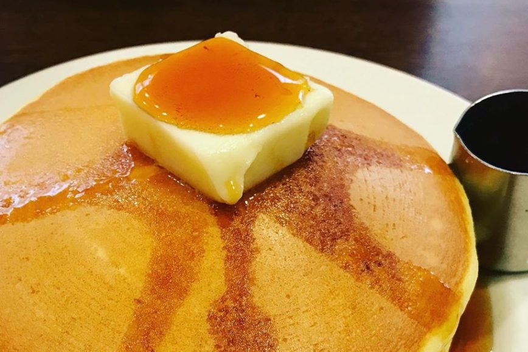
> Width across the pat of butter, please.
Around 3.7 cm.
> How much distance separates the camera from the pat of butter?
Around 20.9 cm.
